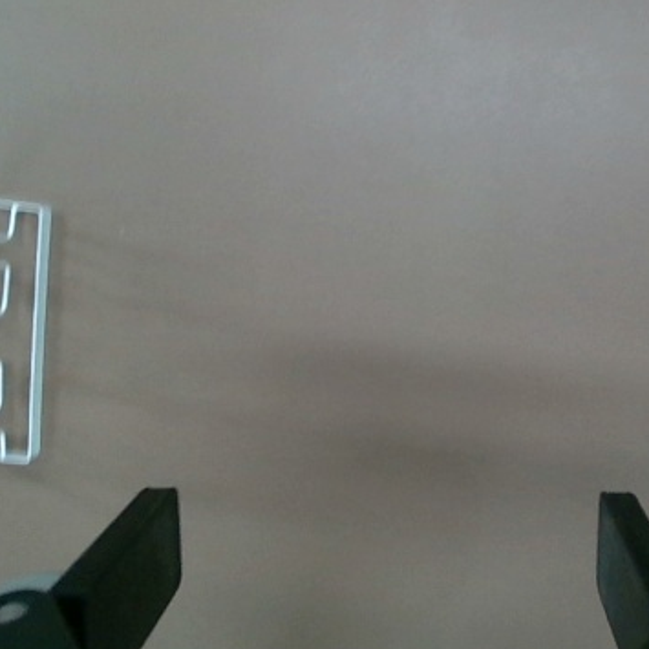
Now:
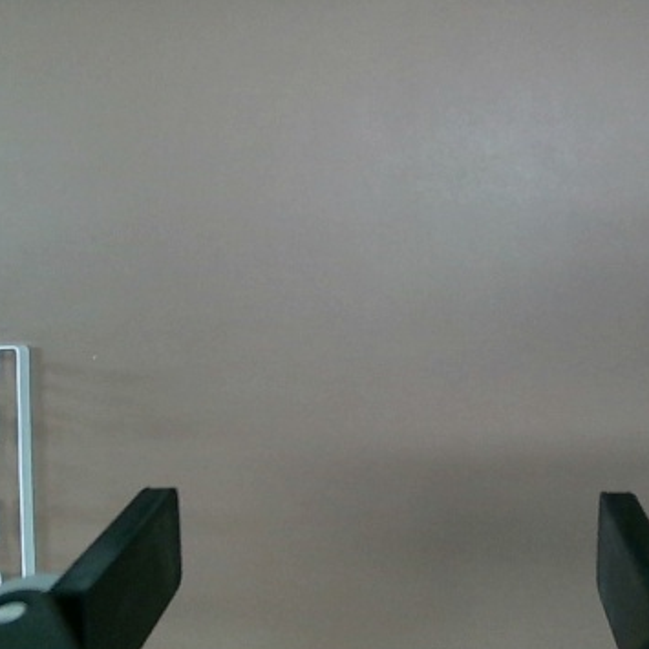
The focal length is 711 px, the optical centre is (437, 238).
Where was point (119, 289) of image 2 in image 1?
[156, 161]
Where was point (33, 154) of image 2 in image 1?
[72, 0]
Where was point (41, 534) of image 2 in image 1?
[49, 402]
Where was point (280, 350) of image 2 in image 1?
[322, 247]
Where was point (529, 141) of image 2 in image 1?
[615, 66]
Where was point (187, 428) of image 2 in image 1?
[214, 315]
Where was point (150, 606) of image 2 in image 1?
on the gripper
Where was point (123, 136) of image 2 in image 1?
out of view
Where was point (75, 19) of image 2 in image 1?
out of view
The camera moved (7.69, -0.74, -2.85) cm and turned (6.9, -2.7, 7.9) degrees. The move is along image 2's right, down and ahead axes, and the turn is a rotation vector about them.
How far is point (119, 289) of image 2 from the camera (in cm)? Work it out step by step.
Same point in image 1: (156, 161)
Lens distortion: small
Without the rotation = (156, 161) rotated by (-6.9, 2.7, -7.9) degrees = (193, 283)
Parallax in x = 193 − 119 = 74 px
Pixels from centre = 193 − 437 = -244 px
Depth = (focal length × move right − pixels from centre × move ahead) / parallax = (711 × 7.69 − (-244) × (-2.85)) / 74 = (5467.59 − 695.4) / 74 = 4772.19 / 74 = 64.5 cm
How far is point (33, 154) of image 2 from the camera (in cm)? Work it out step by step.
Same point in image 1: (72, 0)
Lens distortion: small
Without the rotation = (72, 0) rotated by (-6.9, 2.7, -7.9) degrees = (101, 143)
Parallax in x = 101 − 33 = 68 px
Pixels from centre = 101 − 437 = -336 px
Depth = (focal length × move right − pixels from centre × move ahead) / parallax = (711 × 7.69 − (-336) × (-2.85)) / 68 = (5467.59 − 957.6) / 68 = 4509.99 / 68 = 66.3 cm
